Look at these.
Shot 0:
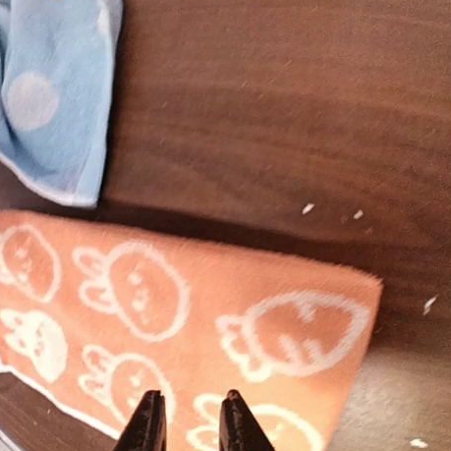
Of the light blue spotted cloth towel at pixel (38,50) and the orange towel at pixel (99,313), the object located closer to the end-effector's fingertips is the orange towel.
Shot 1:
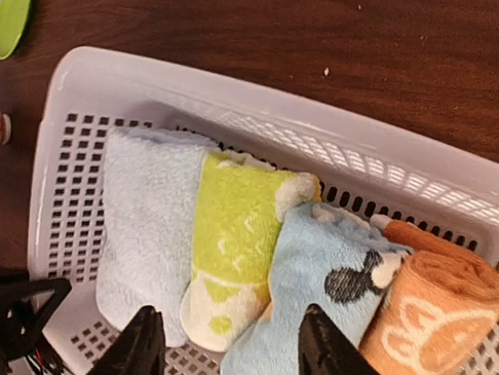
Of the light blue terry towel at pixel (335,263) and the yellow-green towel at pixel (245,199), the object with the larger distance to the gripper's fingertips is the yellow-green towel.
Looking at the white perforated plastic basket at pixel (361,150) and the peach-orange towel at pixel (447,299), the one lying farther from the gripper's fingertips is the peach-orange towel.
